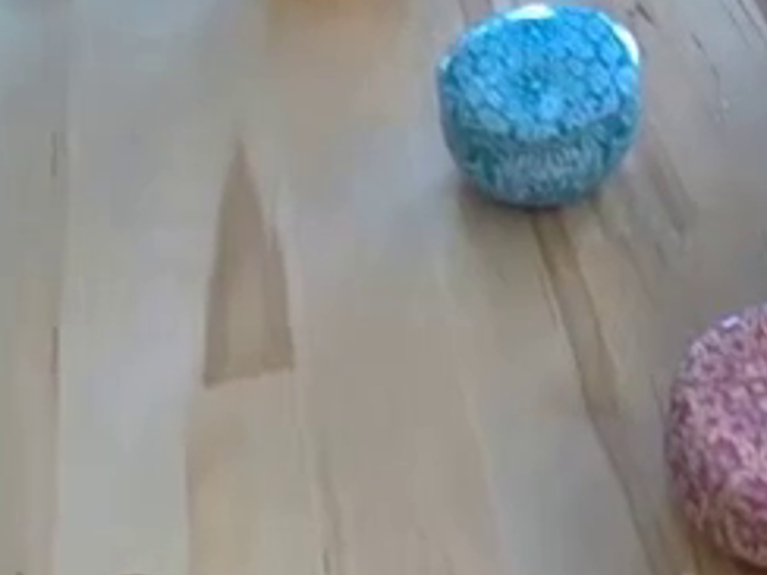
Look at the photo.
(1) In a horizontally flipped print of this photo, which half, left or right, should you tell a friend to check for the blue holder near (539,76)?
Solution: Left.
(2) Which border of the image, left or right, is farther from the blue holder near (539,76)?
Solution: Left.
